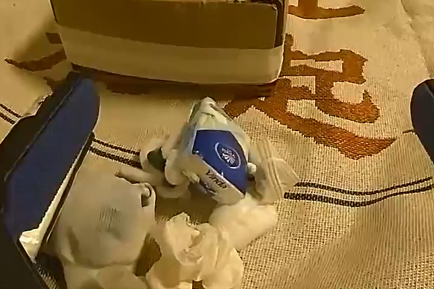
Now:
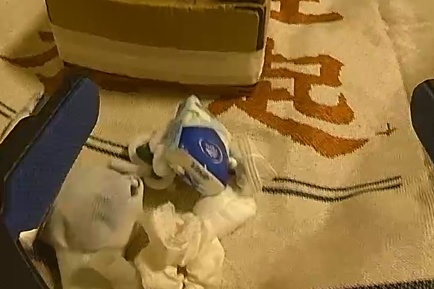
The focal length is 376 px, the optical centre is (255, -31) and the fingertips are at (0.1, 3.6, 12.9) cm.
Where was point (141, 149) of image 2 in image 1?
[153, 154]
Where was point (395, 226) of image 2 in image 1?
[428, 232]
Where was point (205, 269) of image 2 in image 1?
[222, 284]
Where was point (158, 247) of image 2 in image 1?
[171, 261]
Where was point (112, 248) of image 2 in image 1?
[122, 262]
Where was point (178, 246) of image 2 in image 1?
[193, 260]
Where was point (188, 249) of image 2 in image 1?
[204, 263]
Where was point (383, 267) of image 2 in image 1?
[417, 278]
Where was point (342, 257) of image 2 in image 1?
[371, 268]
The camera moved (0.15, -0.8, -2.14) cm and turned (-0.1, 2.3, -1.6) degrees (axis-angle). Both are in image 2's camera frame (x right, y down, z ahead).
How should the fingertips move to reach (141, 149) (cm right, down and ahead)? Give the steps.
In image 1: (153, 154)
Lens distortion: too large to triangulate
Depth ≈ 26.4 cm
Right of the camera ≈ -9.1 cm
Down from the camera ≈ 14.3 cm
From the fingertips = (right, down, depth) - fingertips = (-9.1, 14.3, 26.4) - (0.1, 3.6, 12.9) = (-9.2, 10.7, 13.5) cm
Would closing now pinch that exact spot? no
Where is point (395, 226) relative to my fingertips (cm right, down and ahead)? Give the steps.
In image 1: (428, 232)
Lens distortion: too large to triangulate
Depth ≈ 21.8 cm
Right of the camera ≈ 10.5 cm
Down from the camera ≈ 19.3 cm
From the fingertips = (right, down, depth) - fingertips = (10.5, 19.3, 21.8) - (0.1, 3.6, 12.9) = (10.4, 15.7, 8.9) cm
Would closing now pinch that exact spot? no
